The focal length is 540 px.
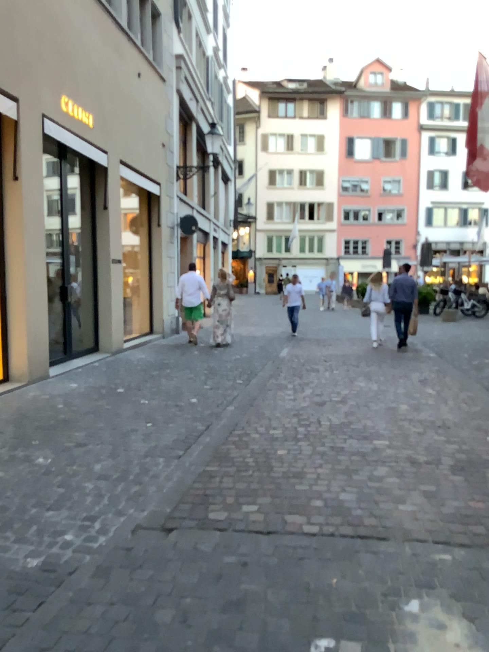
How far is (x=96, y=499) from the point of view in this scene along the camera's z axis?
3328mm

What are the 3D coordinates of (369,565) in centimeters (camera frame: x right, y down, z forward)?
(58, 114, 248)

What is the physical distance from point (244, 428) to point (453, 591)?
8.78 ft

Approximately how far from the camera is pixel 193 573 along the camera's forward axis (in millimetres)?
2447

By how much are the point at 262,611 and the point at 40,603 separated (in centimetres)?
92

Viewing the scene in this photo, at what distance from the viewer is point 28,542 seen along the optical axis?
2.75 meters

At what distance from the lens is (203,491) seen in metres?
3.43

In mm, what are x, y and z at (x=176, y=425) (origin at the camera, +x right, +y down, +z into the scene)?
(-614, 966, 4879)

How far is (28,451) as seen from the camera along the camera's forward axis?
13.5ft

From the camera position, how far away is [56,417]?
493 centimetres

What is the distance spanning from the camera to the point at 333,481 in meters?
3.55

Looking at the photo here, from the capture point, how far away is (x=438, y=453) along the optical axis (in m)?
4.07

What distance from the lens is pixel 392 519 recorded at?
117 inches

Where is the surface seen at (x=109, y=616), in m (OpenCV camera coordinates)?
(-0.54, 1.19, 2.15)

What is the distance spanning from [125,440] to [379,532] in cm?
236
